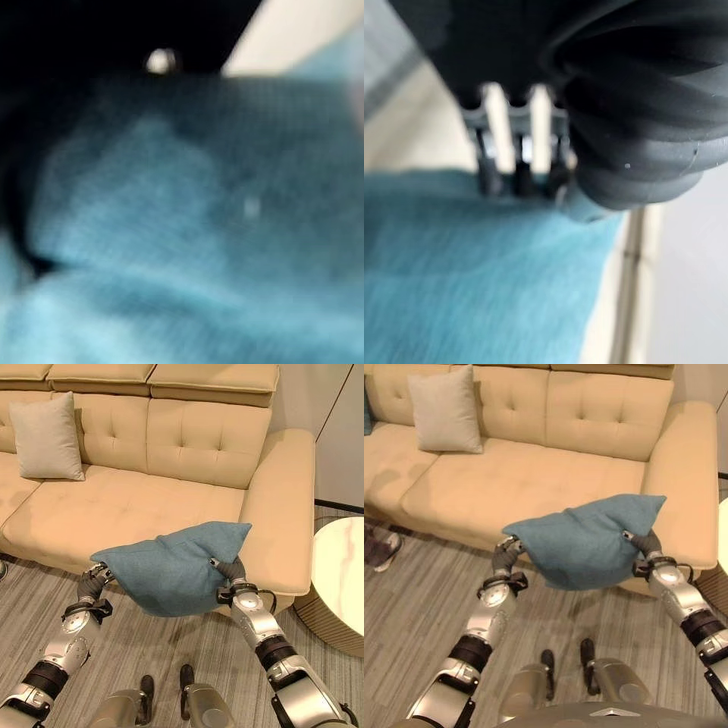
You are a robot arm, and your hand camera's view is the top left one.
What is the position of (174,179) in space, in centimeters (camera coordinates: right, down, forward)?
(-0.2, -0.1, 7.2)

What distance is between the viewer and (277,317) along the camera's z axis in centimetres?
7.4

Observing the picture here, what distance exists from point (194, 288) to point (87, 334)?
25mm

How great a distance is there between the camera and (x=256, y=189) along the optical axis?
0.074 m

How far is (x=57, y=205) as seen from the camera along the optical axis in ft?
0.234

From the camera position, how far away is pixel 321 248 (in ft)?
0.245

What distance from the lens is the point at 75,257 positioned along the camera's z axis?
0.072 meters

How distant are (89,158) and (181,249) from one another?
1.03 inches

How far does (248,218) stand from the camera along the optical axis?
0.073 m

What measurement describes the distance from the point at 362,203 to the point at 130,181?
0.146ft

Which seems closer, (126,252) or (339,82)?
(126,252)

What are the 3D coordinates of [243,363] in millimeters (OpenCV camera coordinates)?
(12, 36, 72)

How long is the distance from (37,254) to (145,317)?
0.027 m

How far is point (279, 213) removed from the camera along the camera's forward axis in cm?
7.4

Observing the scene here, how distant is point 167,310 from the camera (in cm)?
7.4

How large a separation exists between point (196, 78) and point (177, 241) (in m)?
0.035

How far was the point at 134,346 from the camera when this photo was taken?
0.071 m

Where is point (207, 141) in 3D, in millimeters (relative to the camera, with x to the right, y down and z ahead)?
(5, -8, 75)

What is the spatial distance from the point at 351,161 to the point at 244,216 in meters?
0.025
